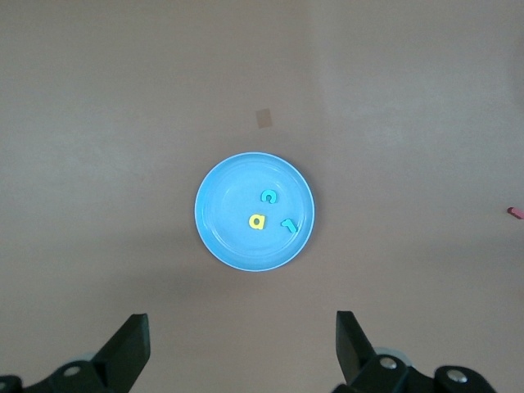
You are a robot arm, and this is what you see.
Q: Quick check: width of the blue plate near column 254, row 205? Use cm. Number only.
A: 19.6
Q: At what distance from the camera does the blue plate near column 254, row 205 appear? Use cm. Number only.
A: 54.1
